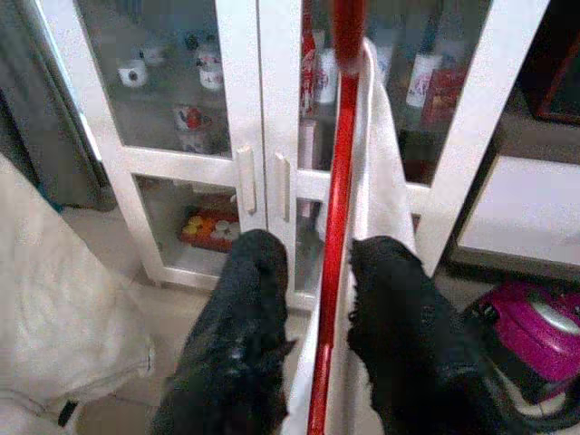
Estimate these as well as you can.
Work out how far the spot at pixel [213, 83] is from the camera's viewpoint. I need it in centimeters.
67.3
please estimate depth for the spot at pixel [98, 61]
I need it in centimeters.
65.2
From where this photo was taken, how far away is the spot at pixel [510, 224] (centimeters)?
64.5
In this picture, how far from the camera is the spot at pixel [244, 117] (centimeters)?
62.0
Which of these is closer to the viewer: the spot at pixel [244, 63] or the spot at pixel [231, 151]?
spot at pixel [244, 63]
